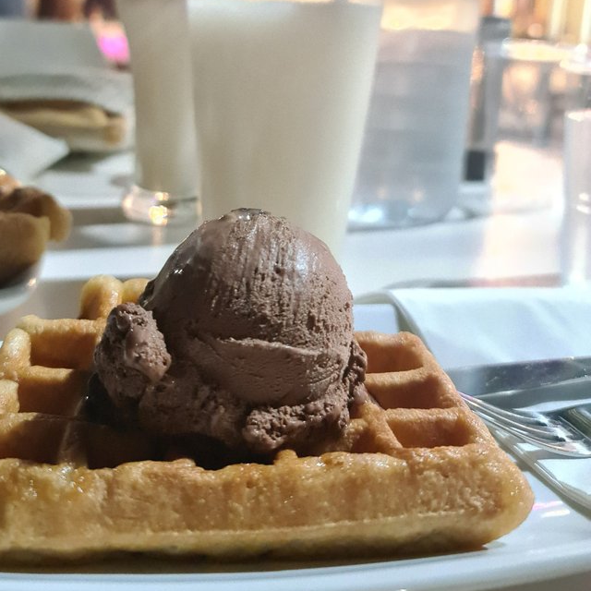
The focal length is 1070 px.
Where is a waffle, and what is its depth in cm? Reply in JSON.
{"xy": [225, 509], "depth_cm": 27.6}
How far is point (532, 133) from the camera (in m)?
0.65
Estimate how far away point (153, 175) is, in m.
0.56
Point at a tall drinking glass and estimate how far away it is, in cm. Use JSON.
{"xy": [281, 81], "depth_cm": 43.0}
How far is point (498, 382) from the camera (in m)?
0.35
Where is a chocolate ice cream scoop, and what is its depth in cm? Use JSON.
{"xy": [245, 338], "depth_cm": 30.1}
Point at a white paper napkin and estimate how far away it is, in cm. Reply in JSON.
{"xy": [16, 144], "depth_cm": 61.7}
